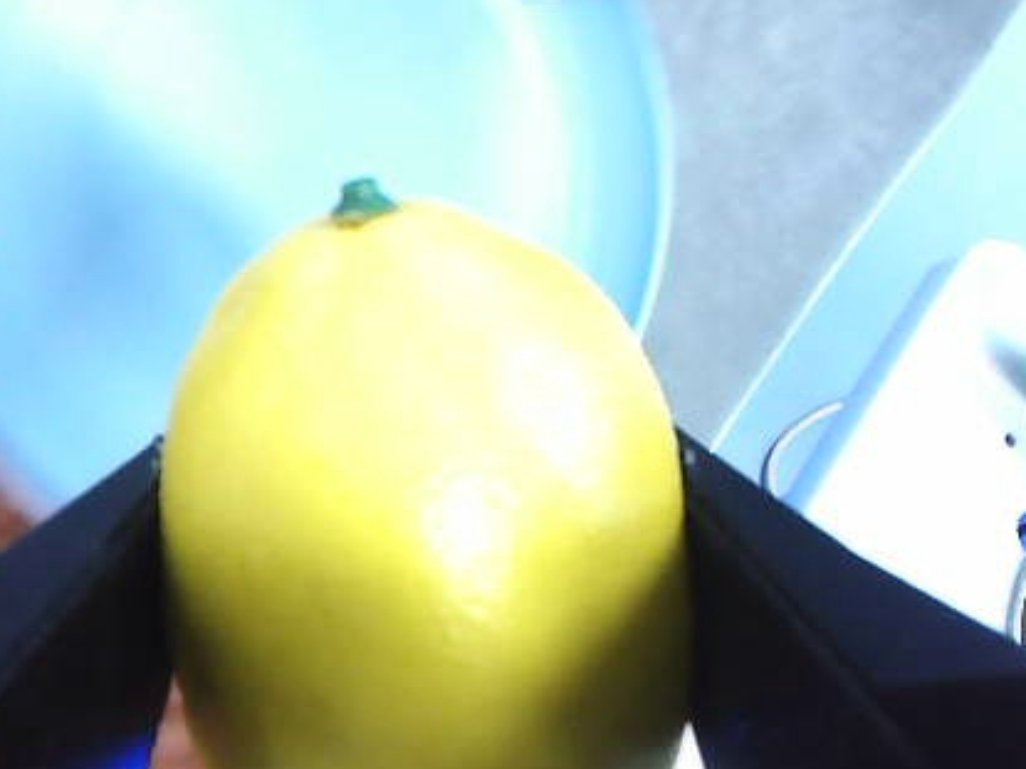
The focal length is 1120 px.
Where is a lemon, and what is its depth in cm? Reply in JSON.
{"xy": [421, 485], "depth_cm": 9.2}
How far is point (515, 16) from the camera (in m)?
0.309
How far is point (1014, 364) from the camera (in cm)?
47.5
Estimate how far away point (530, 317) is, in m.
0.102
